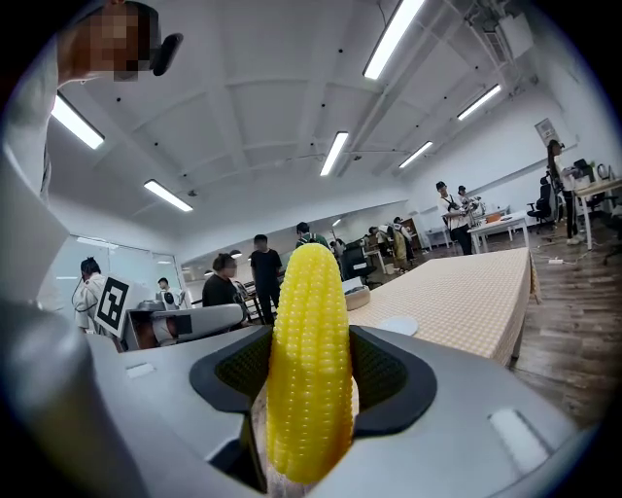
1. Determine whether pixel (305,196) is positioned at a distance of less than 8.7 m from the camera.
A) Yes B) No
A
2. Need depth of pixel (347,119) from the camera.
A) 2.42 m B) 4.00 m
A
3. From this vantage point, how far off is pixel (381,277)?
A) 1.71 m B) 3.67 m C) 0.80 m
B
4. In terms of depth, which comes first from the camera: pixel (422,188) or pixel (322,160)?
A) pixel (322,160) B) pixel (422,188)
A
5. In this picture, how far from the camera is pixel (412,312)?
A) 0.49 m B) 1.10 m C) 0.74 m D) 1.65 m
A
